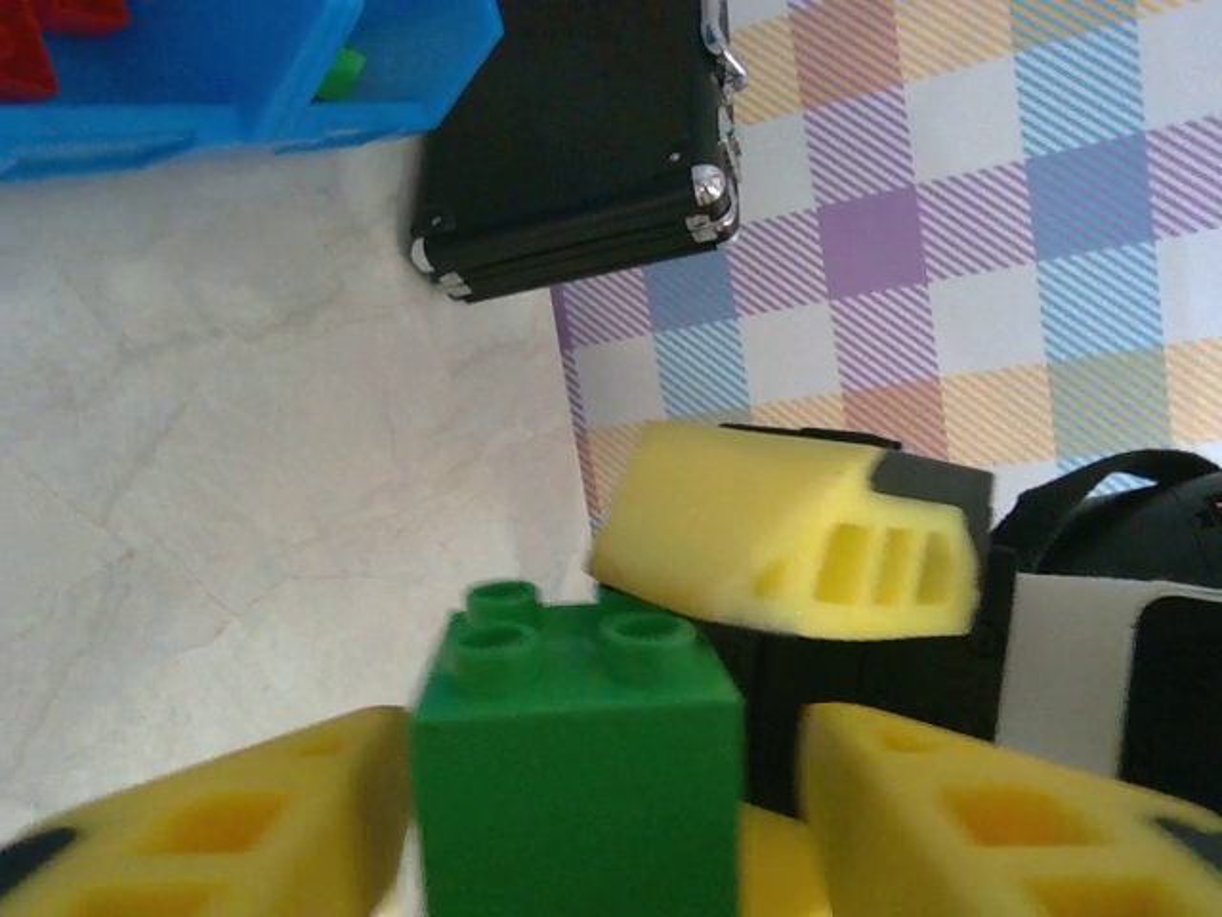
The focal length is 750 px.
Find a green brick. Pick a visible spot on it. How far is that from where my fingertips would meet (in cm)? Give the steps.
Where the fingertips would meet: pixel (606, 744), depth ≈ 9.3 cm
Green brick: pixel (579, 726), depth ≈ 7.1 cm
Forward = object depth - fingertip depth = 7.1 - 9.3 = -2.2 cm
Right of the fingertips ≈ -0.3 cm
Down from the fingertips ≈ -1.0 cm
Distance = sqrt(forward^2 + right^2 + down^2) = sqrt((-2.2)^2 + (-0.3)^2 + (-1.0)^2) = 2.4 cm
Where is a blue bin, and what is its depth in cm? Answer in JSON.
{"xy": [205, 75], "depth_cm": 29.7}
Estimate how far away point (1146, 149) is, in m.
0.61
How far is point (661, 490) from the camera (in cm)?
9.7
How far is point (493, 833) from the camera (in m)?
0.07
